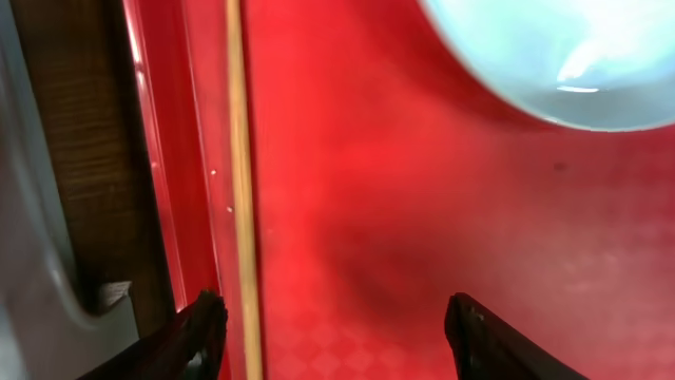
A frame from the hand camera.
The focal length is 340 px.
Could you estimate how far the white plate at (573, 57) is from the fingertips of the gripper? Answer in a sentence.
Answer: The white plate at (573, 57) is located 13.9cm from the end effector's fingertips.
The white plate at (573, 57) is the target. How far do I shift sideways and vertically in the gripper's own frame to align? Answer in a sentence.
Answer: Aligning the claw with the white plate at (573, 57) in the end effector's frame takes 9.7cm to the right and 6.0cm up.
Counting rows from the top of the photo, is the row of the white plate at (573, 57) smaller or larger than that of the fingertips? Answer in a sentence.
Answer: The row number is smaller for the white plate at (573, 57).
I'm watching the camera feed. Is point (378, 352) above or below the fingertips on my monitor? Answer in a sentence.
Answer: Point (378, 352) appears below the fingertips in the image.
